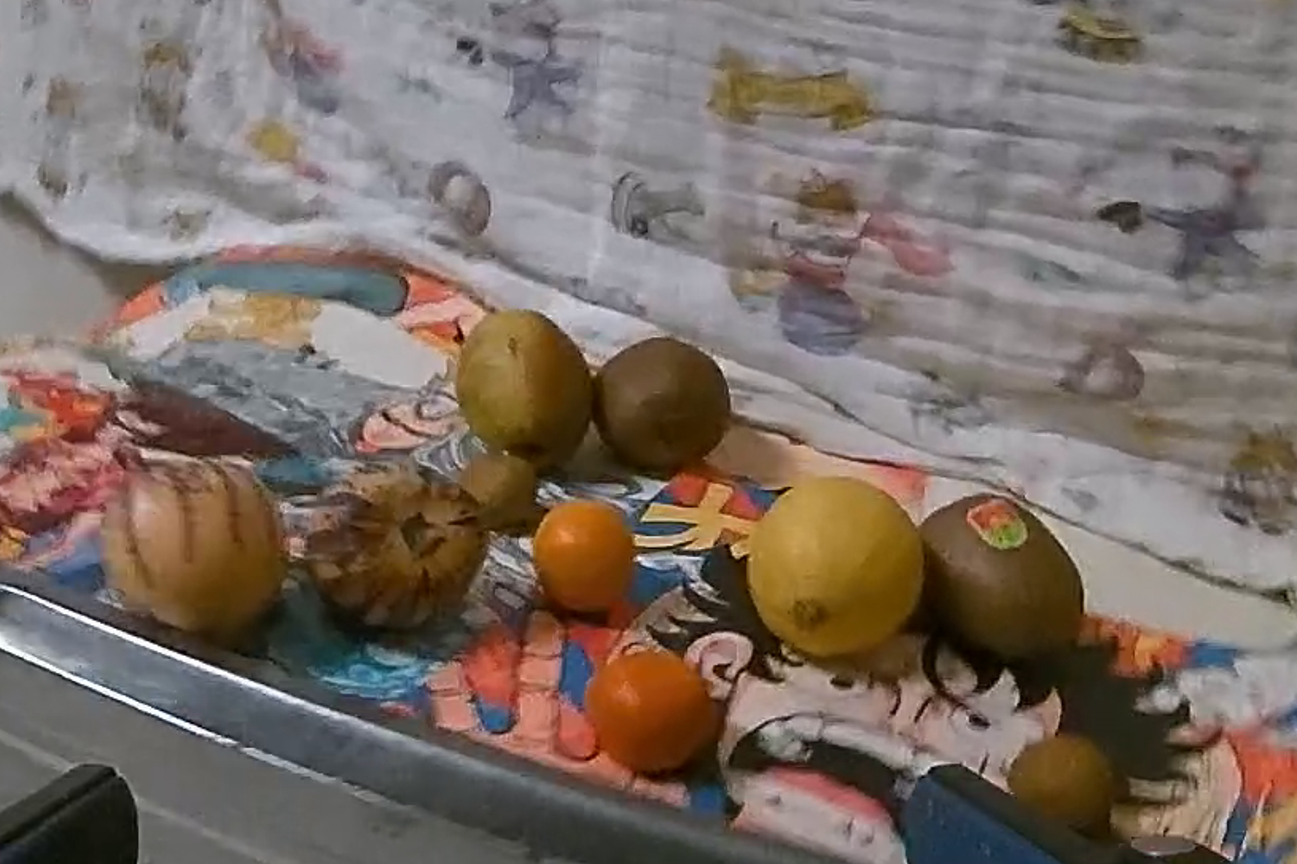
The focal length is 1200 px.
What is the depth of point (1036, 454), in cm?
49.5
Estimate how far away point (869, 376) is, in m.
0.516
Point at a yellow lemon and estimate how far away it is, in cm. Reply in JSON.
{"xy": [834, 567], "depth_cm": 35.1}
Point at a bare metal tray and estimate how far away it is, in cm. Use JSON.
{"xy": [349, 713], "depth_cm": 30.1}
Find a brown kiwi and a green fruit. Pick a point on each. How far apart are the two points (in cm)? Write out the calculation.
Brown kiwi: at (666, 404), depth ≈ 46.9 cm
Green fruit: at (525, 382), depth ≈ 45.8 cm
Offset in the image plane ≈ 5.6 cm
Depth offset = 46.9 - 45.8 = 1.1 cm
Straight-line distance = sqrt(offset in the image plane^2 + depth offset^2) = sqrt(5.6^2 + 1.1^2) = 5.7 cm
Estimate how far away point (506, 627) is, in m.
0.371
